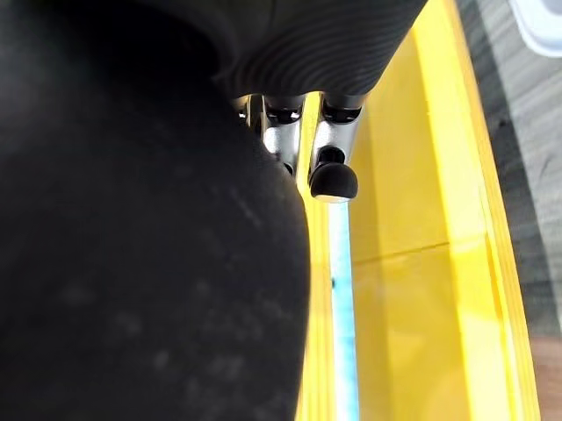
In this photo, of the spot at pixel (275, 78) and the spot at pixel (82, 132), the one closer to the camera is the spot at pixel (82, 132).
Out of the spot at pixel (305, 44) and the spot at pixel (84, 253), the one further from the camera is the spot at pixel (305, 44).
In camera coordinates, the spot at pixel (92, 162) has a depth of 4 centimetres.
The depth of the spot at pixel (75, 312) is 3 centimetres.
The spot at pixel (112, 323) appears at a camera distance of 3 centimetres.
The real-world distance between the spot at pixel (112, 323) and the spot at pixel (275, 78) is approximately 7 centimetres.
